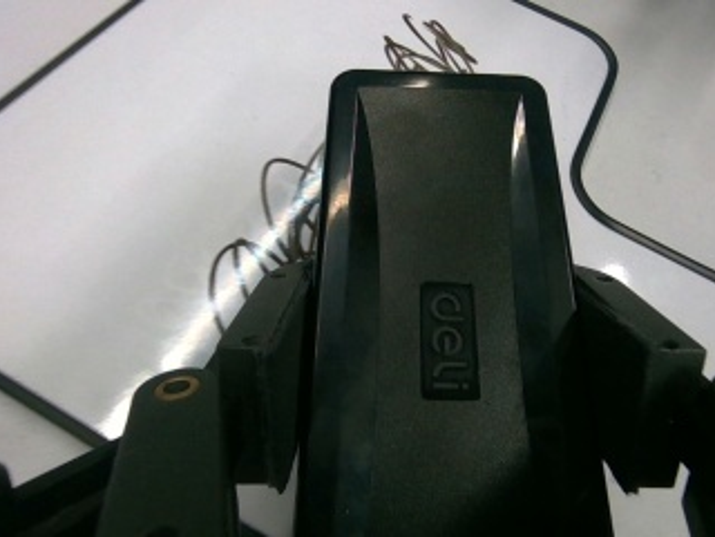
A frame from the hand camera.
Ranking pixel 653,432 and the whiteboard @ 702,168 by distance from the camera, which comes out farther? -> The whiteboard @ 702,168, I'd say.
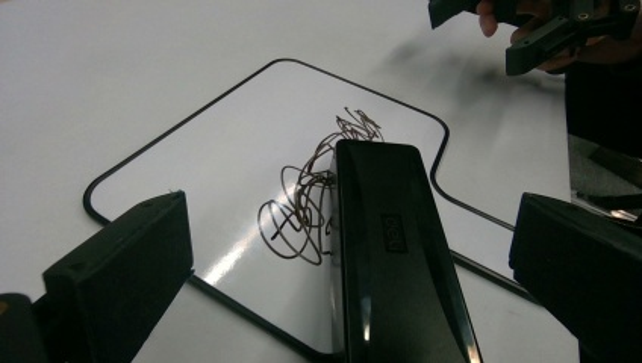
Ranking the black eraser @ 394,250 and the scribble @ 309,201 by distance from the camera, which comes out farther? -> The scribble, I'd say.
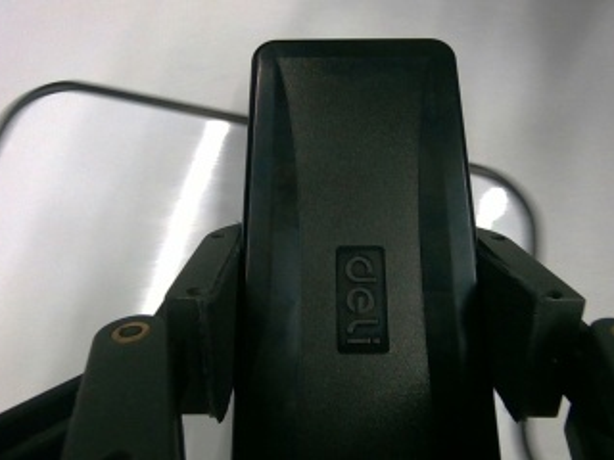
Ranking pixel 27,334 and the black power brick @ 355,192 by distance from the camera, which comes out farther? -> Pixel 27,334, I'd say.
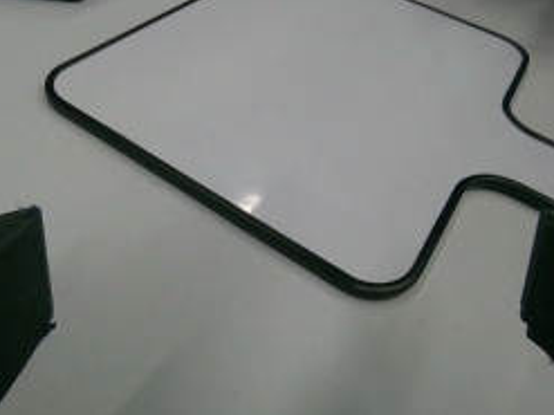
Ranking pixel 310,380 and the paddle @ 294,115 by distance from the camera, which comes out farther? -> The paddle @ 294,115, I'd say.
